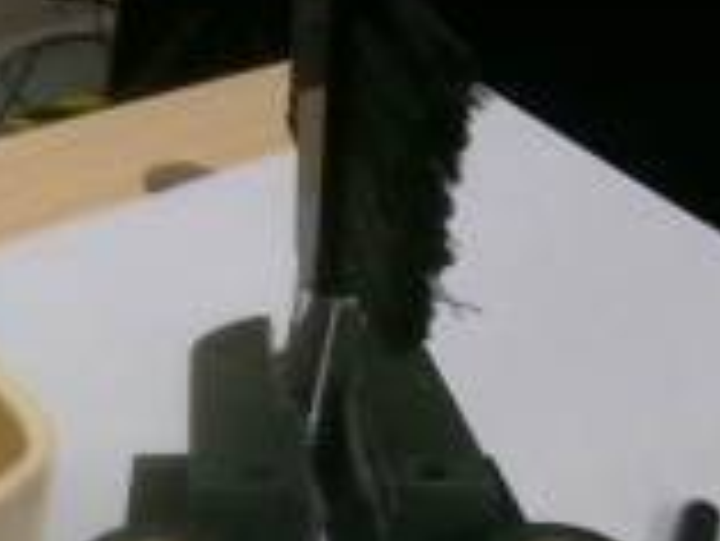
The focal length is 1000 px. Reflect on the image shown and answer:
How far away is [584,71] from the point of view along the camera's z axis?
1.214 m

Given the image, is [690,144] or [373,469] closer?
[373,469]

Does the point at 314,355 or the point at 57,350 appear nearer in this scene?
the point at 314,355

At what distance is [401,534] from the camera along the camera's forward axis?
7.7 centimetres

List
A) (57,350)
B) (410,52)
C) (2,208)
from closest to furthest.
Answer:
1. (410,52)
2. (57,350)
3. (2,208)

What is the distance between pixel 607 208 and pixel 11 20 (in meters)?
1.658

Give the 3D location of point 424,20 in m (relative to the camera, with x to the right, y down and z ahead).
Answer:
(0.004, -0.018, 0.077)

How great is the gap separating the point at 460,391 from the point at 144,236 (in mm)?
164

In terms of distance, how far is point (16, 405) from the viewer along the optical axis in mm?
227

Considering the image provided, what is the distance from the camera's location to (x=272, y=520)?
7.7 centimetres

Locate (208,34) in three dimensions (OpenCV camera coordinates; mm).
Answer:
(-244, -372, 1580)

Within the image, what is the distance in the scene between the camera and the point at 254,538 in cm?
7.7

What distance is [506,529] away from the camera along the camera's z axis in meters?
0.078

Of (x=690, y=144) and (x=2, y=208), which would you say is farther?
(x=690, y=144)

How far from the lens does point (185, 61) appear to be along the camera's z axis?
159.1cm

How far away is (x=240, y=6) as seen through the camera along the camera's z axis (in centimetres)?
158.5

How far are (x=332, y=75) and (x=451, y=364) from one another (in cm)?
38.6

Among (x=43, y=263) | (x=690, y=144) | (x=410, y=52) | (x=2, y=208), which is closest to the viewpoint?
(x=410, y=52)

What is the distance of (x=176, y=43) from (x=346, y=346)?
5.009ft

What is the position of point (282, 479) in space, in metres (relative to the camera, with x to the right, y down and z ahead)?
(-0.006, 0.017, 0.078)

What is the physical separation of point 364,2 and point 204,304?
371 mm

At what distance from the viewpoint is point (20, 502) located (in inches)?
8.40

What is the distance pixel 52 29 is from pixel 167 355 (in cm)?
175.0
